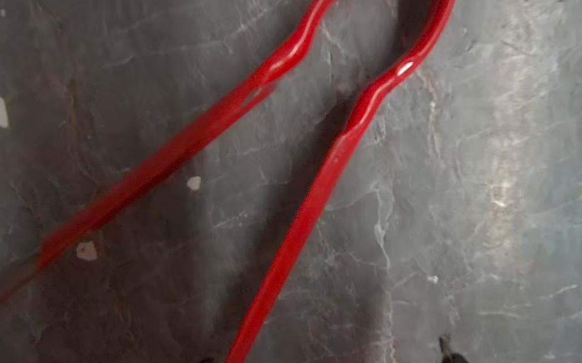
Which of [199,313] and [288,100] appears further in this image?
[199,313]

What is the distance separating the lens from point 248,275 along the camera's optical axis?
0.430 feet

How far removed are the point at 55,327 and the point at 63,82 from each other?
0.262ft

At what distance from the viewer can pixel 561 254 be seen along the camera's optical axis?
0.115 metres

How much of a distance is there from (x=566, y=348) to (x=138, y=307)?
0.145 metres

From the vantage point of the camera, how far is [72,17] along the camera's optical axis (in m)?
0.116

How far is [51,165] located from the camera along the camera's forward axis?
13.0 cm

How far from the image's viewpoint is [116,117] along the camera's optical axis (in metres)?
0.123

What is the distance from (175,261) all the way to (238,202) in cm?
2.9

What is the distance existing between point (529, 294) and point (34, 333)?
0.169 metres

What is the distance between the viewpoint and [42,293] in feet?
0.470

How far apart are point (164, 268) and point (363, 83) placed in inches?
3.38

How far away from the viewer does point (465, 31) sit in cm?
10.2

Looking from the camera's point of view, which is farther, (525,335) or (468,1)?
(525,335)

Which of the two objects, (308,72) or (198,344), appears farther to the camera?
(198,344)

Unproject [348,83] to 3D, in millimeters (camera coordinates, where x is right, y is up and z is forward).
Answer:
(17, 27, 110)

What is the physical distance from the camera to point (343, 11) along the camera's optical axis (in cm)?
10.5

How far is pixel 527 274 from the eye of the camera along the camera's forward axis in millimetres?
118

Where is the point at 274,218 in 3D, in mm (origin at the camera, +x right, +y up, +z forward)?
(-5, -11, 125)

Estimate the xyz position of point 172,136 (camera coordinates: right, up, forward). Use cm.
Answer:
(-3.5, 1.3, 12.2)

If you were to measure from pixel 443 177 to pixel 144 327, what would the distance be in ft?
0.363
